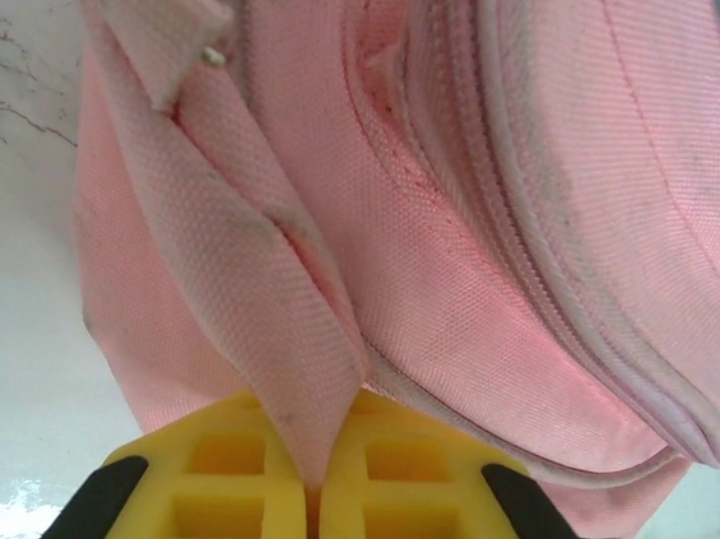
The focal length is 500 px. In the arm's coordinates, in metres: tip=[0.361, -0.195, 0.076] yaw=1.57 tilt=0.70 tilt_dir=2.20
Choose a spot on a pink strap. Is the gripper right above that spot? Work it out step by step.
Pink strap: pixel (241, 244)
Spot straight below the gripper: (203, 366)
Offset right in the image ≈ -0.020 m (measured parallel to the ground, though from here the point appears right of the landing spot)
Offset up in the image ≈ 0.037 m
Image right, in the arm's axes = (cos(yaw), sin(yaw)) = (cos(1.57), sin(1.57)) = (0.001, 1.000)
Image up, in the arm's axes = (-sin(yaw), cos(yaw)) = (-1.000, 0.001)
Move = offset right * image right + offset up * image up = -0.020 * (0.001, 1.000) + 0.037 * (-1.000, 0.001) = (-0.037, -0.020) m
New position = tip + move = (0.361, -0.195) + (-0.037, -0.020) = (0.324, -0.215) m
Distance to move = sqrt((-0.037)^2 + (-0.020)^2) = 0.042 m
Lined up (within 0.02 m)? 0.042 >= 0.02, so no
